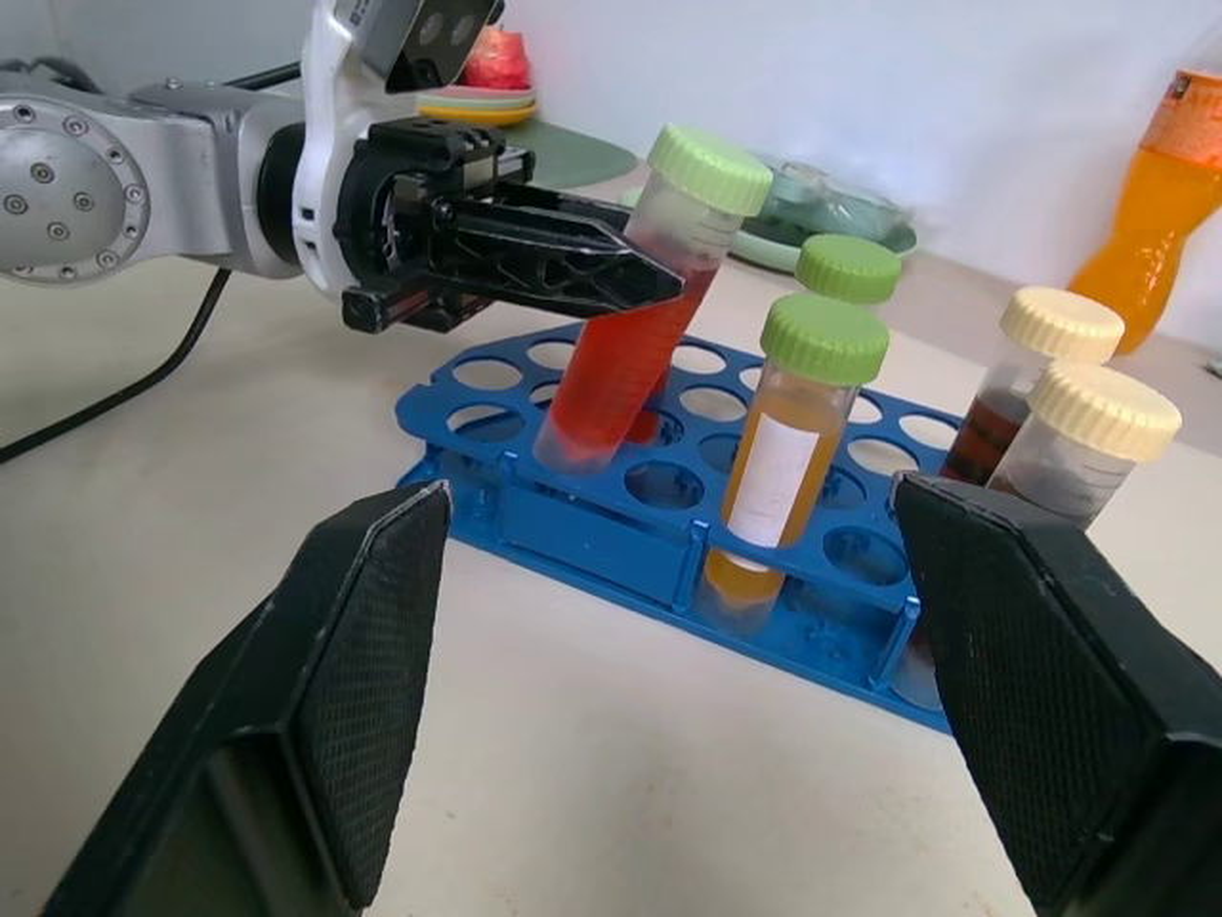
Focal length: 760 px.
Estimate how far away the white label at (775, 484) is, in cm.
21.0
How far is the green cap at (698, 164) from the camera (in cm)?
20.2
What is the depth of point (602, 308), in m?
0.215
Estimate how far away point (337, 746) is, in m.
0.064
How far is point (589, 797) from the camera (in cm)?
21.5
